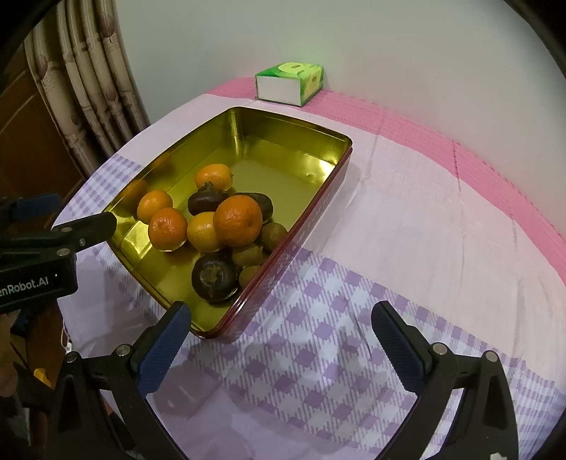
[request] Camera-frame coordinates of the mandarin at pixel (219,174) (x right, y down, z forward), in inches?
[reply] -2.5, -2.6, 8.2
